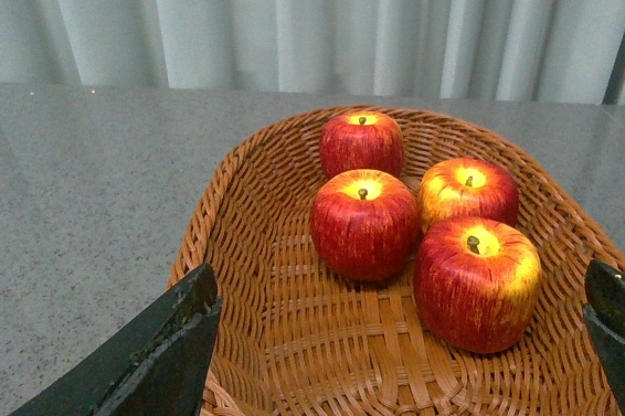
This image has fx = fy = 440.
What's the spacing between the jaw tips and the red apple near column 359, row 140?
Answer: It's 24 centimetres.
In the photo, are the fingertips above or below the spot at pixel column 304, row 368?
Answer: The fingertips appear above the spot at pixel column 304, row 368 in the photo.
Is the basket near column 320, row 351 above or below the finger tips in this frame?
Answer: The basket near column 320, row 351 appears below the finger tips in the frame.
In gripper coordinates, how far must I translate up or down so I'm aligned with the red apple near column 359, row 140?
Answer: Go 8 centimetres down.
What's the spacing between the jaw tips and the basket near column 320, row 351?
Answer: It's 16 centimetres.
